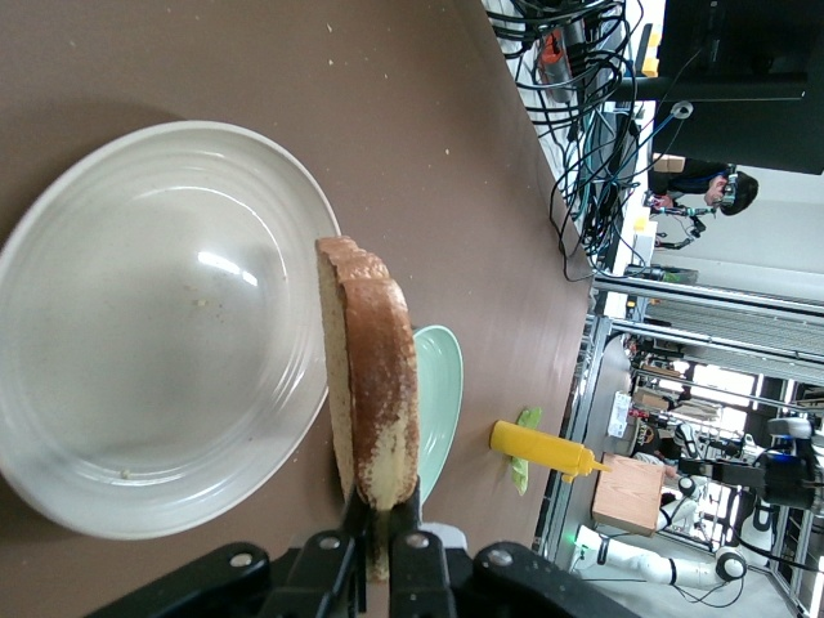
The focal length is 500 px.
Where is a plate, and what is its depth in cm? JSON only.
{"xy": [155, 328], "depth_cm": 23.1}
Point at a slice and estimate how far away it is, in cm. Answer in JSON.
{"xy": [370, 386], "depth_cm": 12.4}
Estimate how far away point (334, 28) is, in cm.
31.0
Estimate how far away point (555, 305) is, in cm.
102.1
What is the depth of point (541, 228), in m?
0.817
